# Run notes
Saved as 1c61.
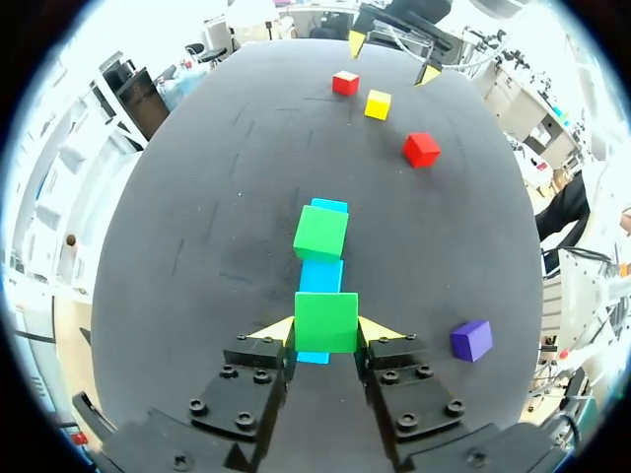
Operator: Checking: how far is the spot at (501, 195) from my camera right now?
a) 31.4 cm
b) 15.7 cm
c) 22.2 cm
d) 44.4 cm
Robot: c
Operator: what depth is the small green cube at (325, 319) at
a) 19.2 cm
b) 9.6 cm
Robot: b
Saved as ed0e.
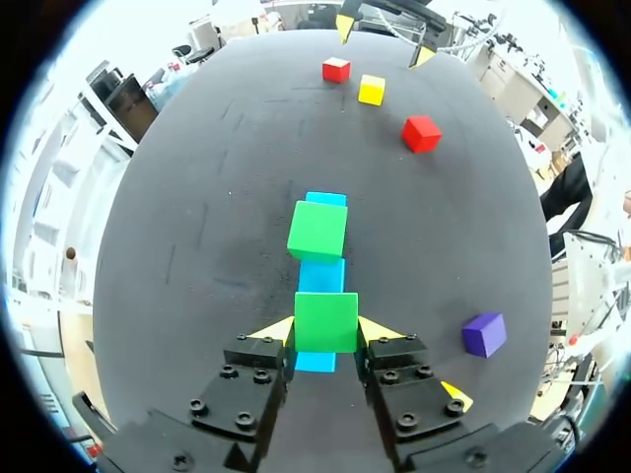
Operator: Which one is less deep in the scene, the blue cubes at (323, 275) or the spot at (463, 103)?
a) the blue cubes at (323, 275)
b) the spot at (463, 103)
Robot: a
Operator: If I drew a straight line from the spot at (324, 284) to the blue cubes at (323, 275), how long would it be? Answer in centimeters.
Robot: 0.6 cm.
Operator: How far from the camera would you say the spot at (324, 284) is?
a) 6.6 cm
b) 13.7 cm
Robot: b
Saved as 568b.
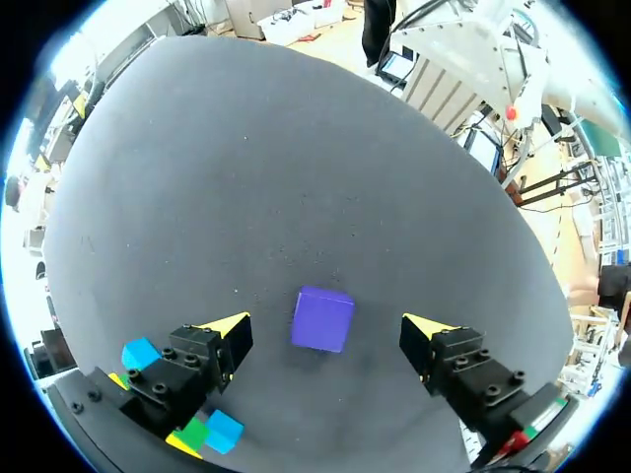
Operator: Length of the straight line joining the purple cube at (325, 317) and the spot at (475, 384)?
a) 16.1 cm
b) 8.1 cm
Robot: b
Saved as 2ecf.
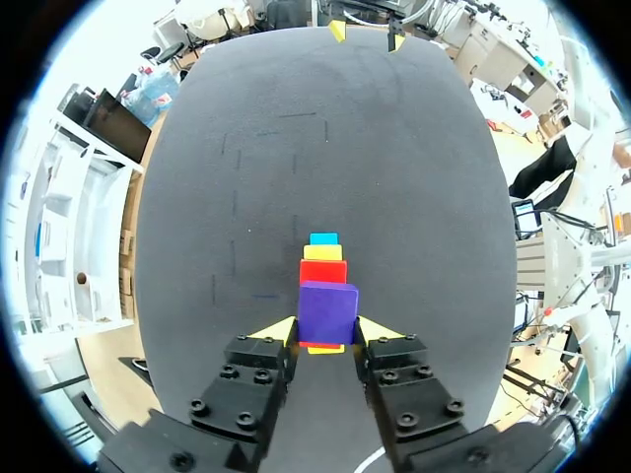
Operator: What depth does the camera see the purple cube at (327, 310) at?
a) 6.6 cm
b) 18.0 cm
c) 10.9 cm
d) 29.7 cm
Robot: c
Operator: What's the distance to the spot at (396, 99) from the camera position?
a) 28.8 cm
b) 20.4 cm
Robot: a
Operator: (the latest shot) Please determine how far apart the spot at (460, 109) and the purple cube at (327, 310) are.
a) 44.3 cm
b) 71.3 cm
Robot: a
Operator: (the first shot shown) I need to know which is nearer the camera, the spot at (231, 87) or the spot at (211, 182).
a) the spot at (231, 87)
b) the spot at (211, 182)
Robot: b
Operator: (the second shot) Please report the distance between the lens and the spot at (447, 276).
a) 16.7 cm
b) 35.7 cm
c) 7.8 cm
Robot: a
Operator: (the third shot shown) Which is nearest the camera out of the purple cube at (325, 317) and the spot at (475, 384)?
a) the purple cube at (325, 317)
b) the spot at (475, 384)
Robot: b
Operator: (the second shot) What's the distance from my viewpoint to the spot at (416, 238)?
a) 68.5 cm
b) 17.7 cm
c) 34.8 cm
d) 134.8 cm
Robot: b
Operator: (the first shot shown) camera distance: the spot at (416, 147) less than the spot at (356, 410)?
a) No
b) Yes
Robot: a
